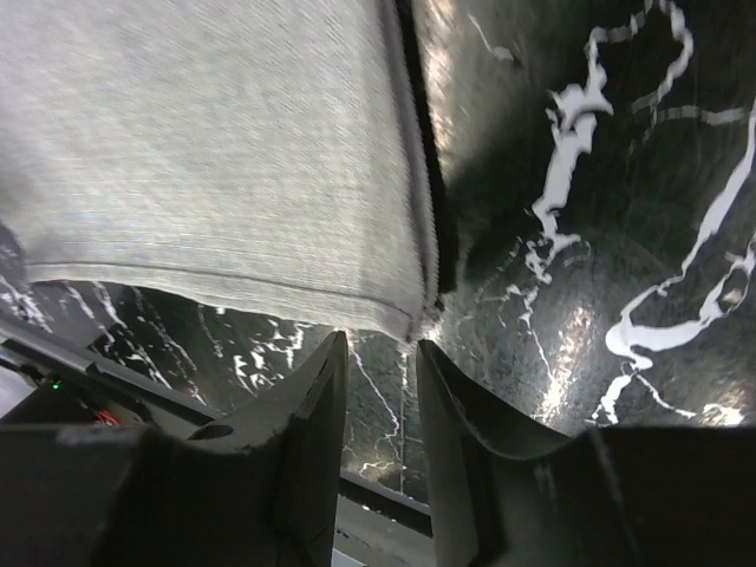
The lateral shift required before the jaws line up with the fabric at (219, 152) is 5.4 centimetres left.
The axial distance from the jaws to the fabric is 5.6 centimetres.
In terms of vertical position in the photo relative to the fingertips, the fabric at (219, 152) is further up.
